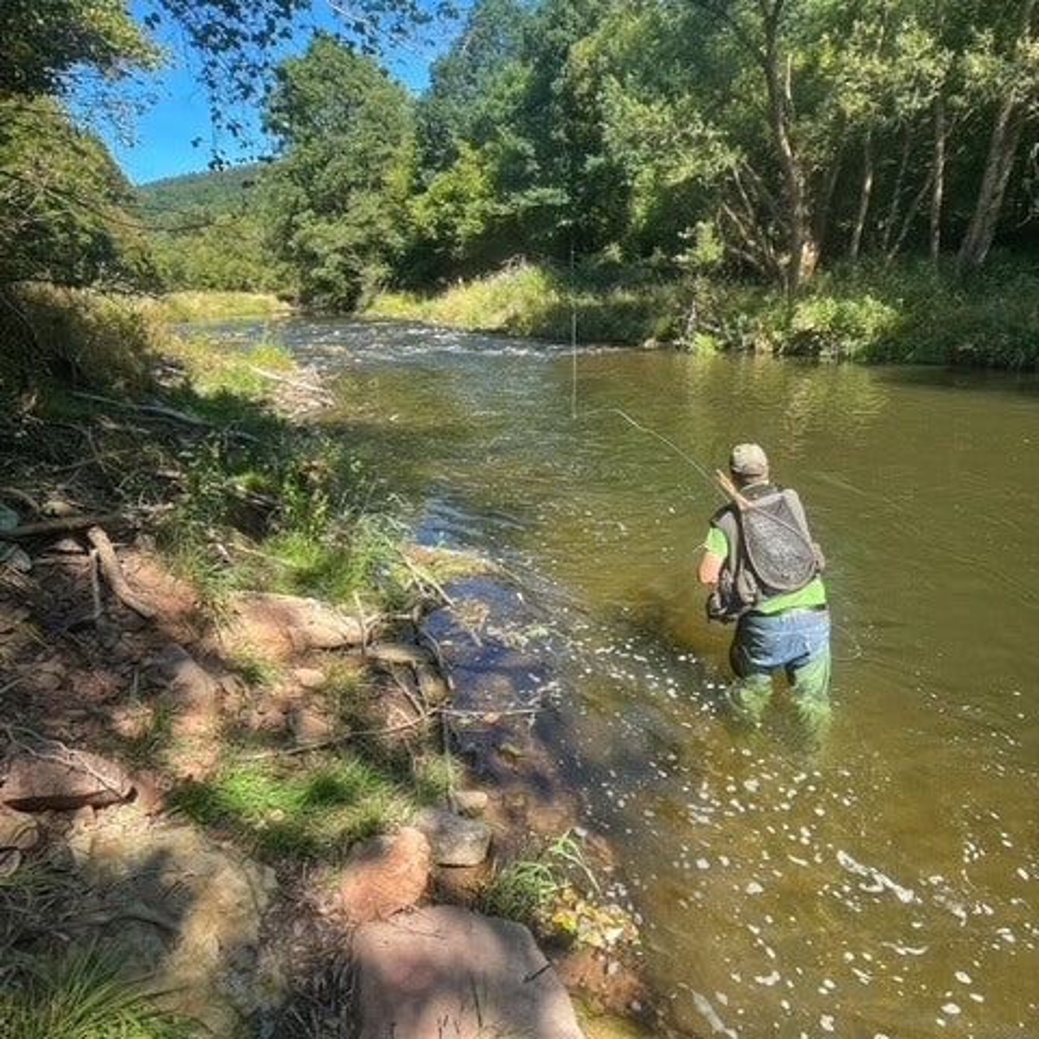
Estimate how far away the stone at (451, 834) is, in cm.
343.4
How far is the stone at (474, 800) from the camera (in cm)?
389.5
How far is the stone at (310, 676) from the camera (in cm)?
441.8
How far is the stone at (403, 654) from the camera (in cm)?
508.2
